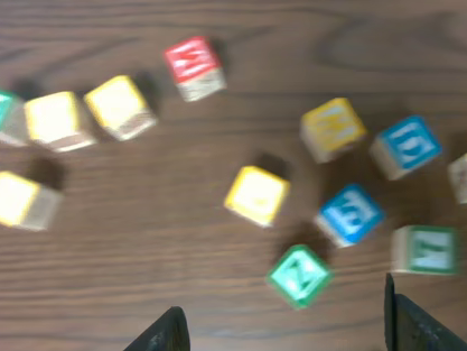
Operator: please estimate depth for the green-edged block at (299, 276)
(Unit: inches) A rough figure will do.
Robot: 9 inches
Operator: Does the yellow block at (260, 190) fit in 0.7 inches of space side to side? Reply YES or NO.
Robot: NO
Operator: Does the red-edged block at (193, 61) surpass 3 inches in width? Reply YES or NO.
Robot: NO
